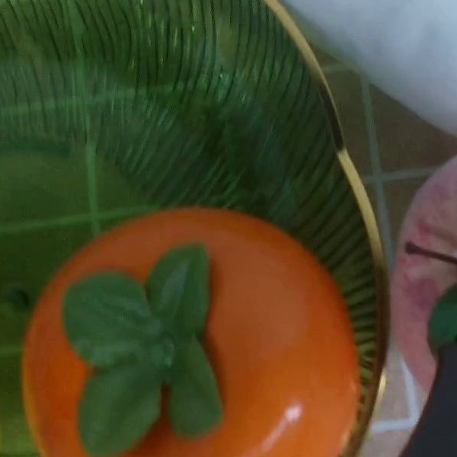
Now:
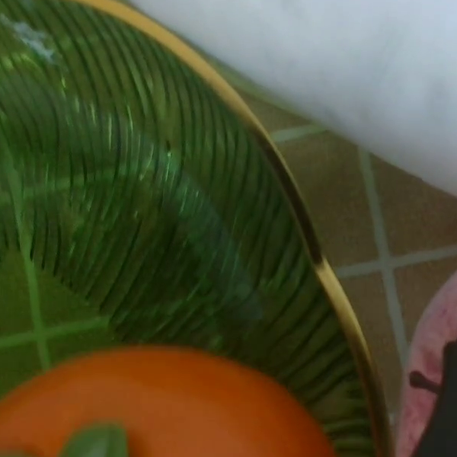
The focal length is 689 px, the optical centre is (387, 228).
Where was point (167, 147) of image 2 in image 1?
[221, 68]
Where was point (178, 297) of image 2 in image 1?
[214, 190]
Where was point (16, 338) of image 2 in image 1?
[76, 215]
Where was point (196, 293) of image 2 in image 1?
[229, 187]
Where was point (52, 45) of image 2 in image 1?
out of view
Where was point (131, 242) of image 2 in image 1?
[179, 145]
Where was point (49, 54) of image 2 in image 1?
out of view
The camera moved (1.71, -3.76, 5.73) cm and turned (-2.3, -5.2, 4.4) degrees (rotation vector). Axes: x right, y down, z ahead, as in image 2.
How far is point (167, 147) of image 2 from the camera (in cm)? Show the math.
Match in image 1: (221, 68)
Lens distortion: small
Corrected for the turn = (221, 68) rotated by (2.3, 5.2, -4.4) degrees = (272, 53)
Disparity in x = 272 - 167 = 105 px
Pixels from centre = 272 - 387 = -115 px
Depth = (focal length * move right - pixels from centre * move ahead) / disparity = (689 * 1.71 - (-115) * 5.73) / 105 = (1178.19 - (-658.95)) / 105 = 1837.14 / 105 = 17.5 cm
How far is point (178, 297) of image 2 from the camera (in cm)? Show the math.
Match in image 1: (214, 190)
Lens distortion: small
Corrected for the turn = (214, 190) rotated by (2.3, 5.2, -4.4) degrees = (275, 174)
Disparity in y = 174 - 297 = -123 px
Pixels from centre = 174 - 228 = -54 px
Depth = (focal length * move down - pixels from centre * move ahead) / disparity = (689 * (-3.76) - (-54) * 5.73) / (-123) = (-2590.64 - (-309.42)) / (-123) = -2281.22 / (-123) = 18.5 cm
